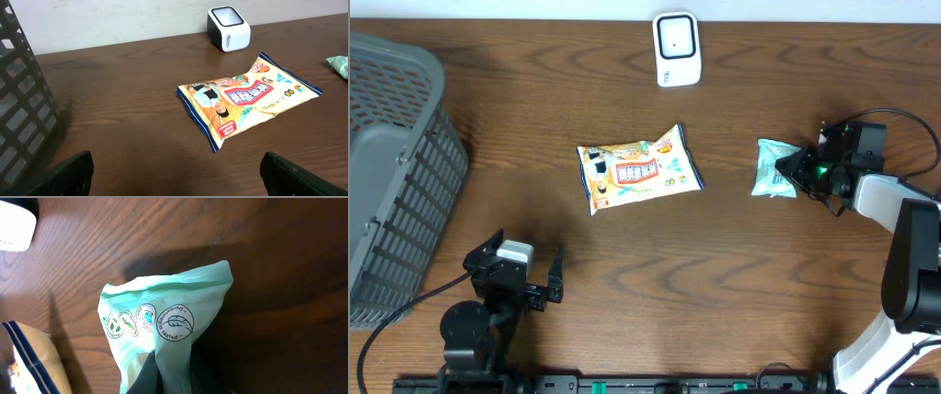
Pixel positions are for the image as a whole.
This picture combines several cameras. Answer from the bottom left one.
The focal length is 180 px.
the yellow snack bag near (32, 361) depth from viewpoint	18.2 centimeters
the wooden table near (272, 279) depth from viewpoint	6.9 centimeters
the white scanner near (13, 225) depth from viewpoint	20.7 centimeters
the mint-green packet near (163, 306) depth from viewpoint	7.8 centimeters
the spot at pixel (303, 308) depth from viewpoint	6.4 centimeters
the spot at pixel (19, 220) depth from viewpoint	20.5 centimeters
